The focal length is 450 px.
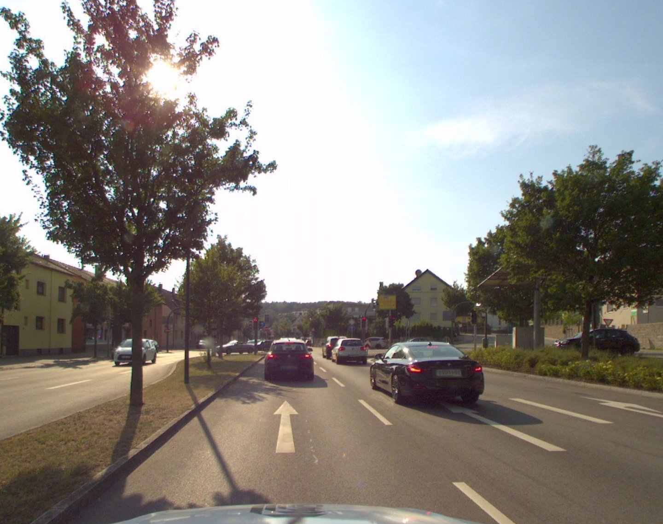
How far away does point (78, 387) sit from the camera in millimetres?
12847

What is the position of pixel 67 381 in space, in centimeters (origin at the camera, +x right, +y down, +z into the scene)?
(-944, 413, 1453)

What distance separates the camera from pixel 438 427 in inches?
288

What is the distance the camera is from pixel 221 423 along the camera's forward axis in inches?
291

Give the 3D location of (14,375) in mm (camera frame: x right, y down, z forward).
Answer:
(-13413, 4630, 16917)

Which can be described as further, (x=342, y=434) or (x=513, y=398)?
(x=513, y=398)

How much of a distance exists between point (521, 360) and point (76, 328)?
39.4 metres

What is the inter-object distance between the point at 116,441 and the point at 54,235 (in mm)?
3544

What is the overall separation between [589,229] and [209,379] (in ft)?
43.8

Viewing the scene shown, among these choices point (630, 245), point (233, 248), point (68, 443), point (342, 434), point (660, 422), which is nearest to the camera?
point (68, 443)

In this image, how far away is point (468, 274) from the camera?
27.6m

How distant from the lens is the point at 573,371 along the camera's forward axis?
49.8ft

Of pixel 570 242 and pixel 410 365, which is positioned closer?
pixel 410 365

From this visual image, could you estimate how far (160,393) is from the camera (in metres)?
10.1

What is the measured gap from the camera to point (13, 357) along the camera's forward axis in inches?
1133

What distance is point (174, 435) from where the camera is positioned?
20.8ft

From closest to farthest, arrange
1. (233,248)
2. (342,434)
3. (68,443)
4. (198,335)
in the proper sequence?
(68,443) → (342,434) → (233,248) → (198,335)

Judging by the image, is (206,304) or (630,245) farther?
(206,304)

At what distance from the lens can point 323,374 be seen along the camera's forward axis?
1804 centimetres

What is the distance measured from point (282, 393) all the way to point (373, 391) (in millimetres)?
2563

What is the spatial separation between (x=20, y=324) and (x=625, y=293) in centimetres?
3544

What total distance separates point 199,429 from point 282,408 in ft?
8.32

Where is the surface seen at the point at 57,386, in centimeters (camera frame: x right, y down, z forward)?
(-873, 383, 1287)
